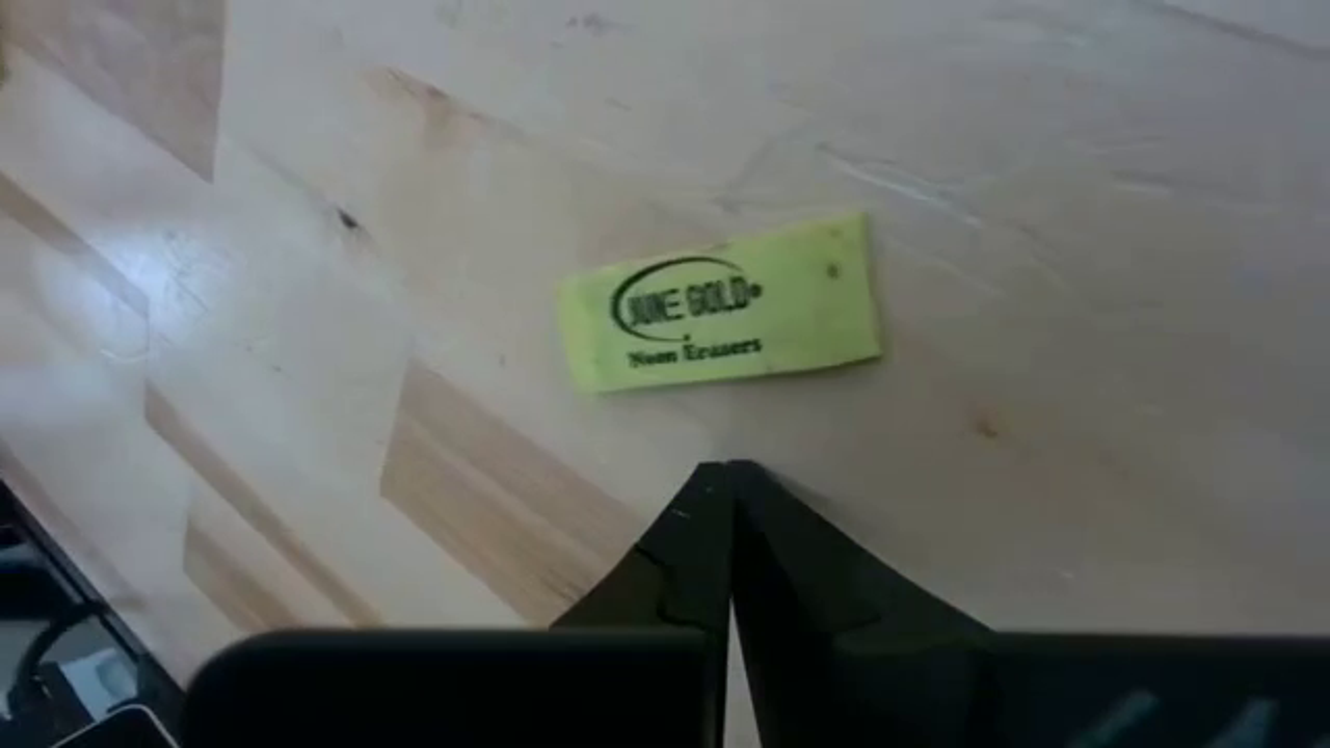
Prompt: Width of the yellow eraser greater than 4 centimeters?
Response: No.

